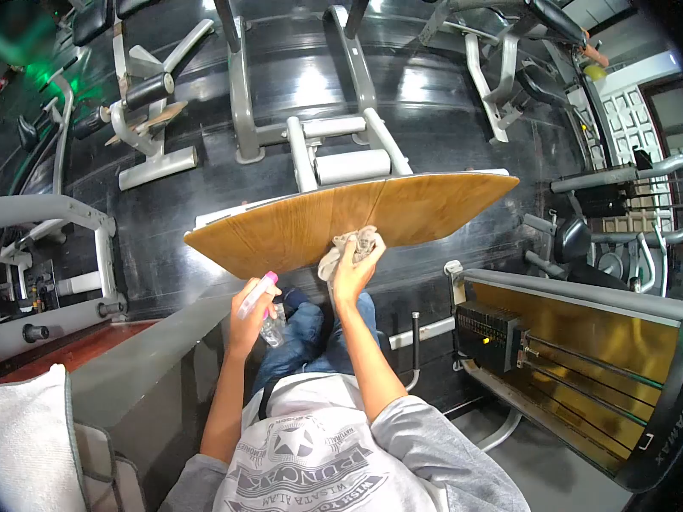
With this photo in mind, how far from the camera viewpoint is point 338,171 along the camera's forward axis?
472 mm

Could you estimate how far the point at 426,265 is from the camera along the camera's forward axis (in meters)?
1.35

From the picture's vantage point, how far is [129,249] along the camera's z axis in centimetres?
109.5

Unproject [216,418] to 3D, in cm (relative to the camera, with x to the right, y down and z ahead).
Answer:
(-19.4, 25.8, 32.3)

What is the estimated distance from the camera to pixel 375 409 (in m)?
0.37

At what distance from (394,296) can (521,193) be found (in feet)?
3.59

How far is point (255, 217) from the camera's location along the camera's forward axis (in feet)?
1.08

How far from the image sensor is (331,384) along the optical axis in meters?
0.45

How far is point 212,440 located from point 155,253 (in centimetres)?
115.9

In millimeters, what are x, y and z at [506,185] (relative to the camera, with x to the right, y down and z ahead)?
(307, -132, 403)

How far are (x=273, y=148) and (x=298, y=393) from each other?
3.760 feet

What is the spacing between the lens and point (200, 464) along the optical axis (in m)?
0.25

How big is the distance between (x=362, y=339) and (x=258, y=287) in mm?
192

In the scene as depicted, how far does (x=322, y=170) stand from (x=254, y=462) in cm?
48.6

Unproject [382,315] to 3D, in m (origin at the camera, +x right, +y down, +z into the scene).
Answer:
(0.233, 0.332, 1.423)

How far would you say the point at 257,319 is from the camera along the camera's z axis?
1.213 feet

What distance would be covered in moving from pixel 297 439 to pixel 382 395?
0.16m

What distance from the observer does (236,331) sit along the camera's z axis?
36.6 cm
